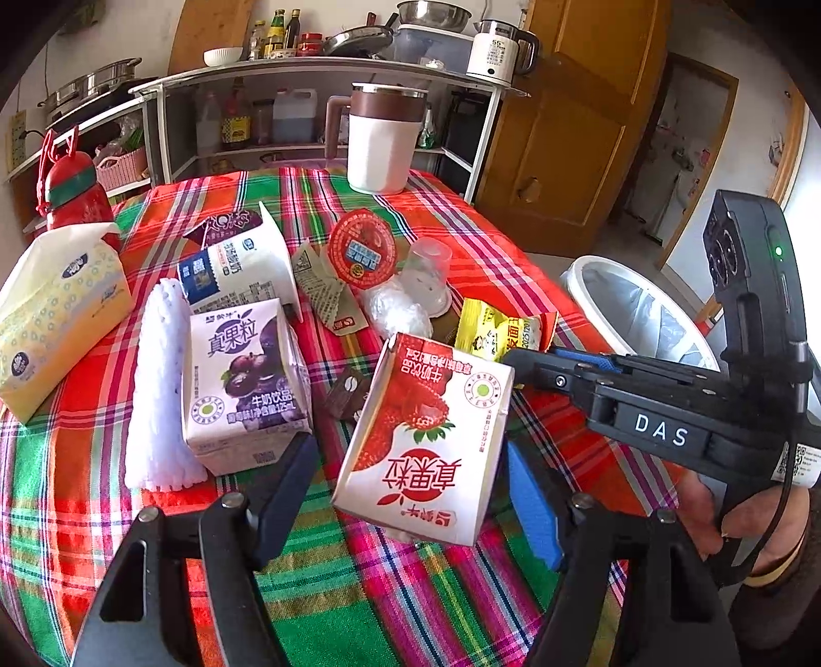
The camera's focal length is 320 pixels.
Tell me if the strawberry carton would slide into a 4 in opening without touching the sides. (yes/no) Yes.
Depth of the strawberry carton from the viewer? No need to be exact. Depth: 4 in.
